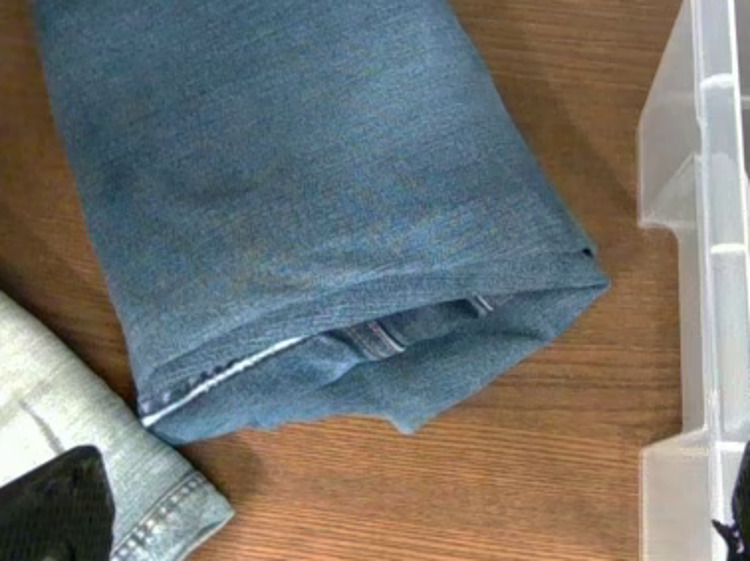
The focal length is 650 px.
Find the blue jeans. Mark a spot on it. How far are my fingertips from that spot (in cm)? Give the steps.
Where the fingertips would meet: at (422, 479), depth ≈ 9.5 cm
Blue jeans: at (344, 248), depth ≈ 25.2 cm
Ahead = object depth - fingertip depth = 25.2 - 9.5 = 15.7 cm
Right of the fingertips ≈ -3.2 cm
Down from the fingertips ≈ -3.5 cm
Straight-line distance = sqrt(ahead^2 + right^2 + down^2) = sqrt(15.7^2 + (-3.2)^2 + (-3.5)^2) = 16.4 cm
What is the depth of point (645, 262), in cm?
30.9
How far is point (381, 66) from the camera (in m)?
0.29
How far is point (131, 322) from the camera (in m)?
0.25
